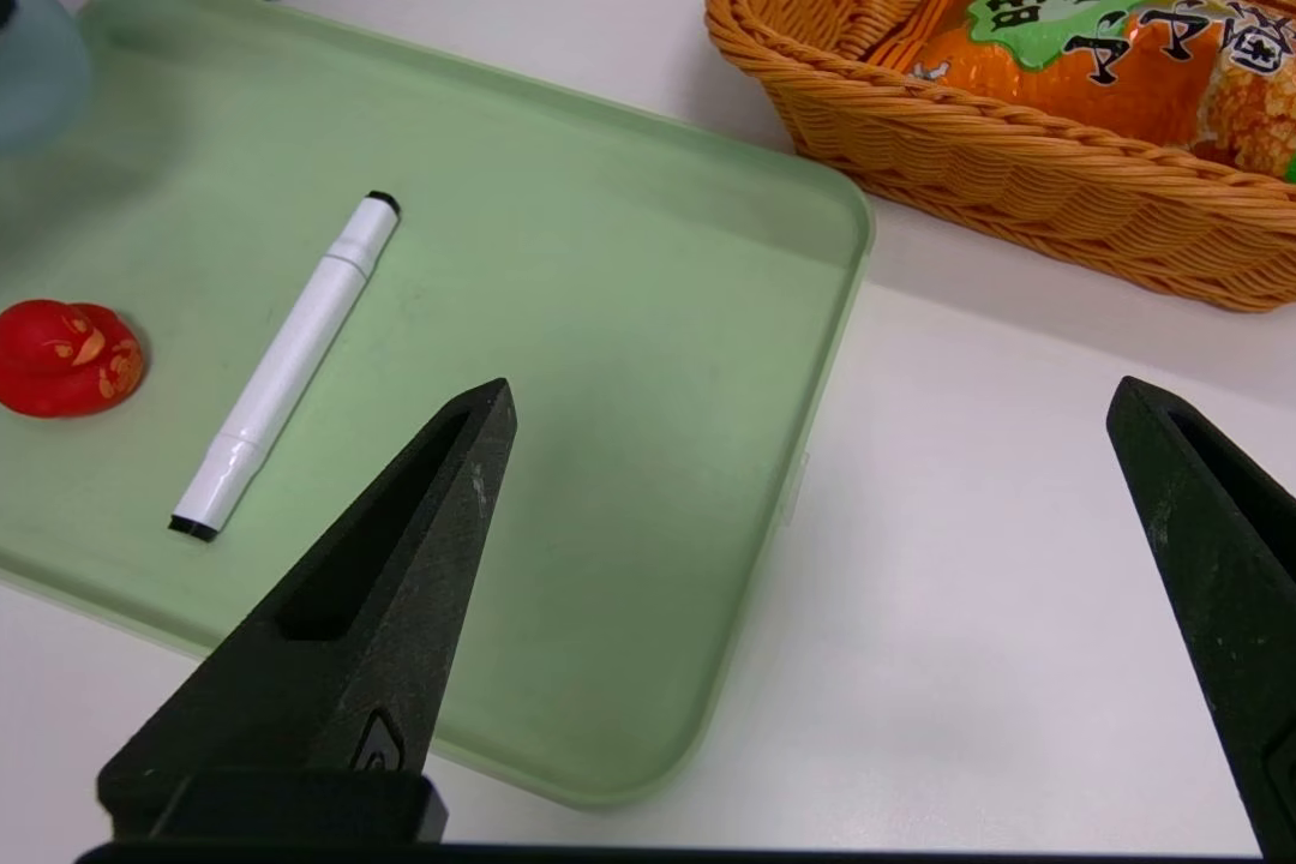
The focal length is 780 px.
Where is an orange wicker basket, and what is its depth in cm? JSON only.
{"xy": [1218, 235], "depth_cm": 27.9}
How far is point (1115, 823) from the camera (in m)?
0.250
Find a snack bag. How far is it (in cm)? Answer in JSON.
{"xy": [1229, 82], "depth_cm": 27.7}
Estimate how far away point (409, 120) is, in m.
0.355
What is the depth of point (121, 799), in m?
0.056
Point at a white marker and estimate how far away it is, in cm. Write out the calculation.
Position in the image: (285, 370)
Opposite edges: (189, 534), (388, 196)
Size in pixels = √((388 − 189)² + (534 − 196)²) = 392 px
Physical size ≈ 15.0 cm
Distance = focal length × physical size ÷ size in pixels = 780 × 15.0 ÷ 392 = 29.8 cm
